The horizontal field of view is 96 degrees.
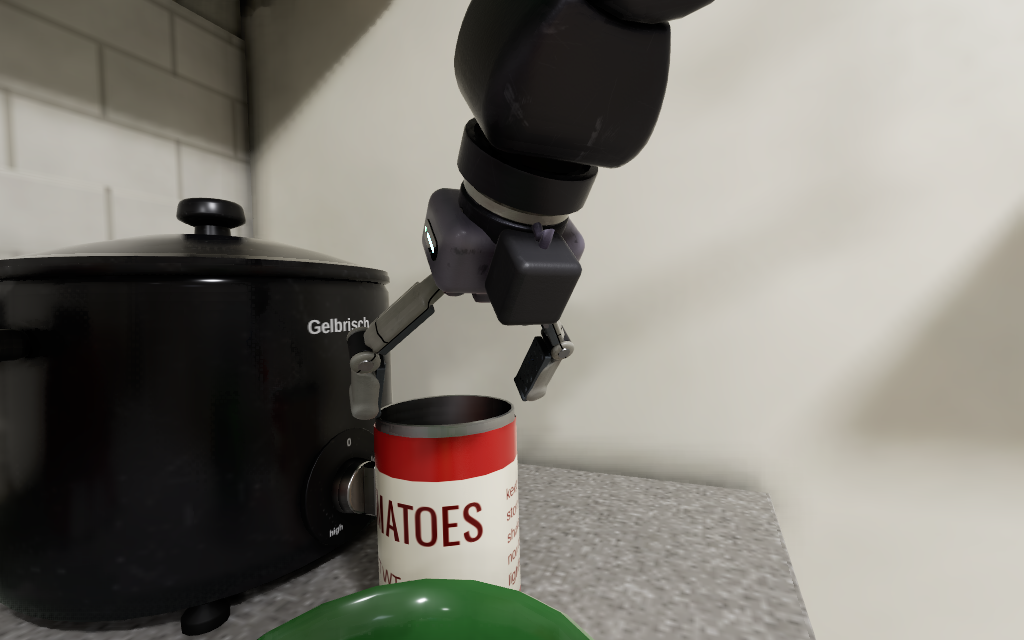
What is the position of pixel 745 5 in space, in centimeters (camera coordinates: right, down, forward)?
(20.3, -27.4, 40.2)

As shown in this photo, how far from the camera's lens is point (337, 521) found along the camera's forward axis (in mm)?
287

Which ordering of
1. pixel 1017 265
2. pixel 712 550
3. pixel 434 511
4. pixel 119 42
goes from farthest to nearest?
1. pixel 119 42
2. pixel 1017 265
3. pixel 712 550
4. pixel 434 511

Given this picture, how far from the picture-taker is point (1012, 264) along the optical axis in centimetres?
34.1

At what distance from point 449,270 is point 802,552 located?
0.428 m

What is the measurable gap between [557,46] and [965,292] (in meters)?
0.418

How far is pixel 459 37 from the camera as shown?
0.451 feet

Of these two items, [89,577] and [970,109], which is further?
[970,109]

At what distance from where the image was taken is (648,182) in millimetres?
439

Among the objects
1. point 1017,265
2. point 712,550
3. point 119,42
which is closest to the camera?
point 712,550

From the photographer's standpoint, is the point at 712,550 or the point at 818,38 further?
the point at 818,38

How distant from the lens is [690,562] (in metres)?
0.291

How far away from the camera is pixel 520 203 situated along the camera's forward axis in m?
0.140

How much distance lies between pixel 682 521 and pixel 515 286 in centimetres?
28.9

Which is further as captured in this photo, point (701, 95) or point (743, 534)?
point (701, 95)

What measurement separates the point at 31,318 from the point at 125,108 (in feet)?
1.365

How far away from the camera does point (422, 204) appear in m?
0.538

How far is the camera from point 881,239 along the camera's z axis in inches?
14.61

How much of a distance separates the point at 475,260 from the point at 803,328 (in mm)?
355

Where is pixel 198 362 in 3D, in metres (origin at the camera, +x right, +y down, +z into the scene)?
(-0.159, 0.022, 0.234)

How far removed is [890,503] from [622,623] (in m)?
0.287

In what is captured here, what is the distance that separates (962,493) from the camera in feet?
1.173

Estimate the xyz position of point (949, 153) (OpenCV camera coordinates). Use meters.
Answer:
(0.334, -0.127, 0.353)
